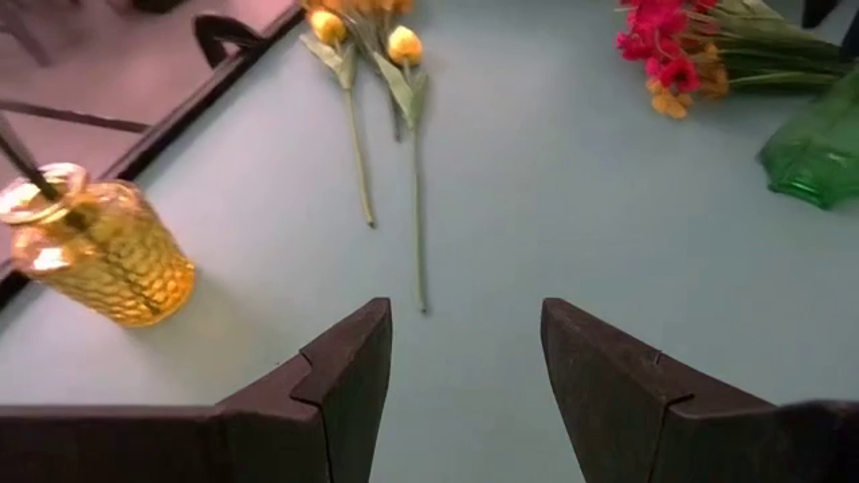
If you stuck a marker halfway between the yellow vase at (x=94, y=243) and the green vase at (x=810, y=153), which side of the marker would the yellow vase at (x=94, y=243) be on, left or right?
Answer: left
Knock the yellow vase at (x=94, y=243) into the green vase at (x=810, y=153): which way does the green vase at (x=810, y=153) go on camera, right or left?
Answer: right
